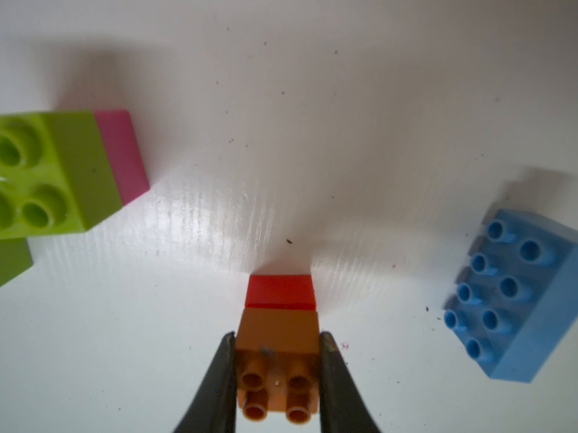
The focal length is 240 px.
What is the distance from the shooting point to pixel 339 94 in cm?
9.5

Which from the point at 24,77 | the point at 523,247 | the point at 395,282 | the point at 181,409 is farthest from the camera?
the point at 181,409

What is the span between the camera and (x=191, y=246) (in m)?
0.113

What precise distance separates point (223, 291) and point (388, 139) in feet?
0.333

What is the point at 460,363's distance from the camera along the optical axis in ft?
0.511

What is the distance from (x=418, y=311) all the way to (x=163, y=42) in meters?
0.167

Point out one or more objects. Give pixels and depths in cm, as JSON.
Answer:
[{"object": "red brick", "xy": [280, 295], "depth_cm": 10.8}, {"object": "light blue long brick", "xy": [525, 295], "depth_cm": 10.1}, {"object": "orange lego brick", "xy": [280, 360], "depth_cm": 8.2}]

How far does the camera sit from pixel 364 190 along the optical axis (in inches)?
4.36

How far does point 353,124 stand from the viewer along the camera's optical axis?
0.327 ft

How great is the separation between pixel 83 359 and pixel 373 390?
0.571 ft

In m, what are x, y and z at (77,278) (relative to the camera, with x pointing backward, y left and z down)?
(-0.113, 0.104, 0.028)

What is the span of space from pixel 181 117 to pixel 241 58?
0.031 metres

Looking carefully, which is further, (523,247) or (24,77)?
(523,247)

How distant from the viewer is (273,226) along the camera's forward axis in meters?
0.114

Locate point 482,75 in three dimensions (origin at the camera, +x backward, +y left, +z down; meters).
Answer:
(-0.098, -0.075, -0.051)

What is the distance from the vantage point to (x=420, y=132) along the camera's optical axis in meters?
0.103

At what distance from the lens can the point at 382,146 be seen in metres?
0.104

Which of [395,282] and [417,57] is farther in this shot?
[395,282]
